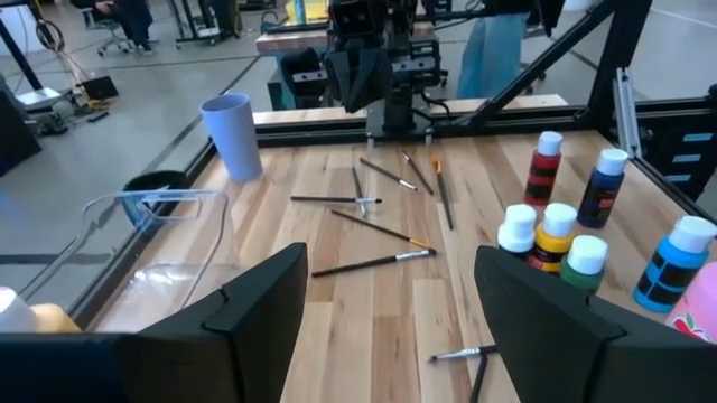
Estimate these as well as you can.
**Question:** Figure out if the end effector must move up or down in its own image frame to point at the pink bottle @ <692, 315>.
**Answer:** Down.

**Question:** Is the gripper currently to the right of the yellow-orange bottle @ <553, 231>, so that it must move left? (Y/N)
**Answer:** N.

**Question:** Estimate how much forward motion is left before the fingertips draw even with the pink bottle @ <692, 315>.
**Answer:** 9.3 centimeters.

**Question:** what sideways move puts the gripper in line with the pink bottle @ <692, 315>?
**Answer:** 19.8 centimeters right.

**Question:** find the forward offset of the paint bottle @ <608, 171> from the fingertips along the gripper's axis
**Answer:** 30.6 centimeters.

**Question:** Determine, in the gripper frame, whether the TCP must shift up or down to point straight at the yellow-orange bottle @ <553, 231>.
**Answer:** Down.

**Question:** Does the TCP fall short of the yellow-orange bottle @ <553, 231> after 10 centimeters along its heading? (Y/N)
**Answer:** Y.

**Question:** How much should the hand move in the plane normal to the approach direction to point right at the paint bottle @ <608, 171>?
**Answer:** 27.4 centimeters right; 5.0 centimeters down.

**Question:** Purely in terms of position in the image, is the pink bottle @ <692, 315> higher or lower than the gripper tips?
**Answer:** Lower.

